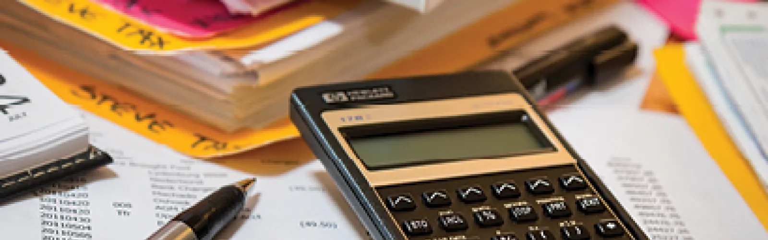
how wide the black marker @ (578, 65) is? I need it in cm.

1.7

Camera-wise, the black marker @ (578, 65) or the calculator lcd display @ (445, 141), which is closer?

calculator lcd display

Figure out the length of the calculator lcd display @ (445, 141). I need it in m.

0.060

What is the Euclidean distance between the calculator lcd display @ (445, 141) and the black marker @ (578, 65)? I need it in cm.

9.2

